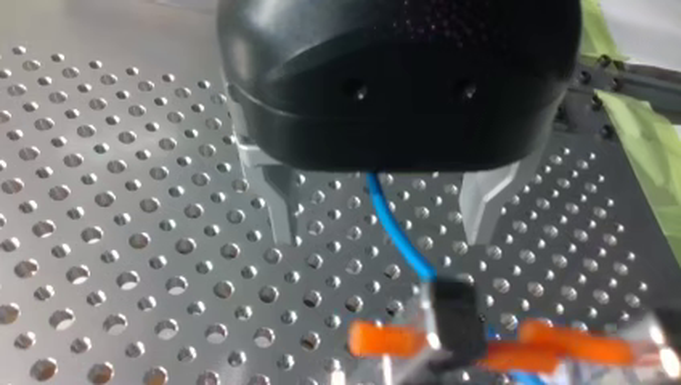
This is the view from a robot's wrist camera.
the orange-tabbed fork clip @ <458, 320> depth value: 5 cm
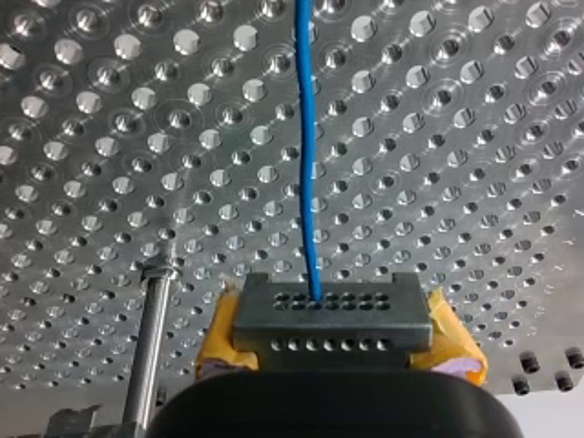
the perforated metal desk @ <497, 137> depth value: 22 cm
